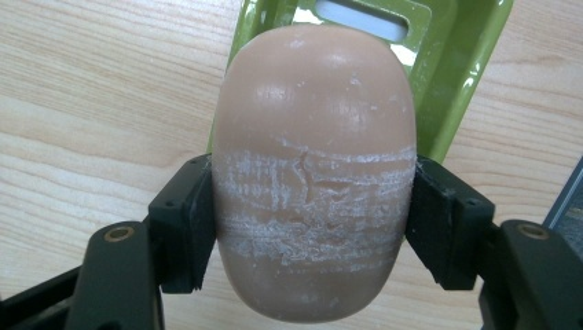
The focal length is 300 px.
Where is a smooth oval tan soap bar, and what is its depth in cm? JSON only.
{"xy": [314, 154], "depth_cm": 6.8}
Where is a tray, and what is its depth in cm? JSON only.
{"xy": [444, 50], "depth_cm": 12.9}
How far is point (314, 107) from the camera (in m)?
0.07
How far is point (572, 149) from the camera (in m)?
0.15
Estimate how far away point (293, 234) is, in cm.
7.5
